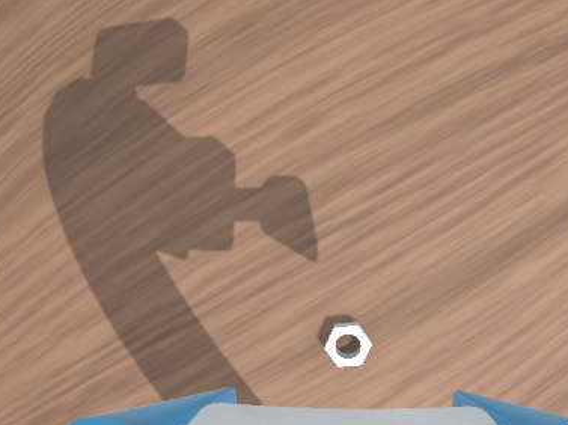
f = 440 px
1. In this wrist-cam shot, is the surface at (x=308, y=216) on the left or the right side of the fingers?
left
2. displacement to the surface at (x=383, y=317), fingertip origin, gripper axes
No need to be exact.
Head 0.02m to the right, 0.01m up and 0.13m forward.
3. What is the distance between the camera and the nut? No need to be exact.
The nut sits about 0.27m away.
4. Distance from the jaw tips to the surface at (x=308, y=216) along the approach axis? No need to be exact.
About 0.13m.
